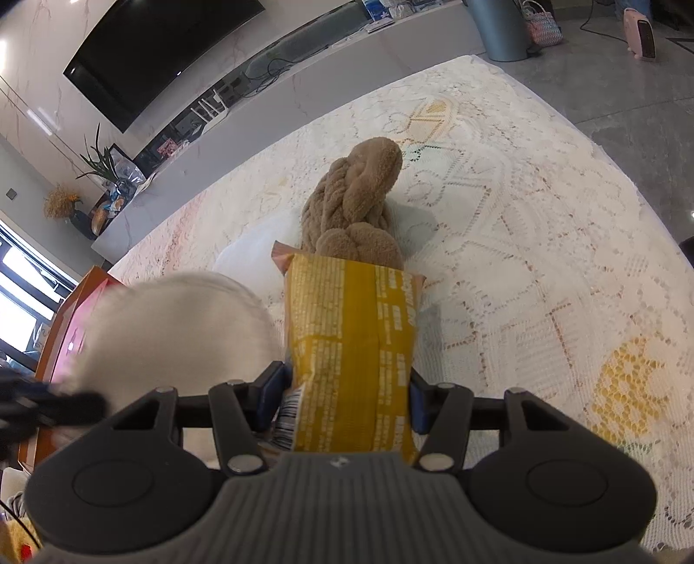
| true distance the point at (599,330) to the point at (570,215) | 87 millimeters |
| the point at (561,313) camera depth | 156 millimeters |
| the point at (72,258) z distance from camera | 2071 millimeters |
